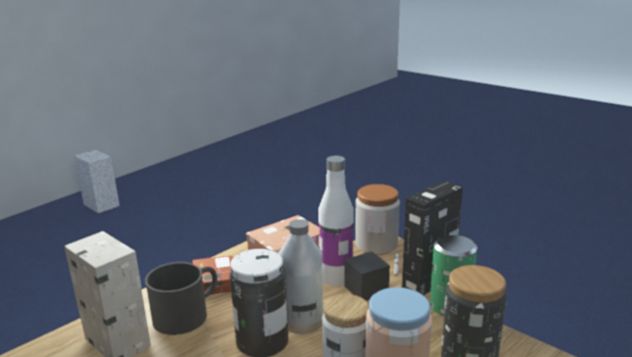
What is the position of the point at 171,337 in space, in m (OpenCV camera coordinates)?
(-0.227, 0.251, 0.906)

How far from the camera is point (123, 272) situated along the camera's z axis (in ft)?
2.68

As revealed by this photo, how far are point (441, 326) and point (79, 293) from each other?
1.839ft

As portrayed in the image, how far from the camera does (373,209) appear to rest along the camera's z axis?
3.582 ft

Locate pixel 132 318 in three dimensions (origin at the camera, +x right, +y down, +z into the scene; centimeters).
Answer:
(-27.0, 20.8, 84.9)

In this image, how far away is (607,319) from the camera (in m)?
2.13

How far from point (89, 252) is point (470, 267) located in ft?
1.77

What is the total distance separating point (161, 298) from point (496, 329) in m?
0.49

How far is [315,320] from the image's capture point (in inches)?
35.71

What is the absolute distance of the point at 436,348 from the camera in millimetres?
869

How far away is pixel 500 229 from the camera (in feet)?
9.19

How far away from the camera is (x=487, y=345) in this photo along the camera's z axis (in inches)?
30.55

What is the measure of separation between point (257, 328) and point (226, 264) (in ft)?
0.82

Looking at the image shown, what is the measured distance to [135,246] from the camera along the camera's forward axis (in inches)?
107.28

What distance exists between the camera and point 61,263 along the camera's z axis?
2.59m

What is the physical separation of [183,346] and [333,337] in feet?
0.88

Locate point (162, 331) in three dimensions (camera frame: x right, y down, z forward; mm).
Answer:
(-244, 243, 913)
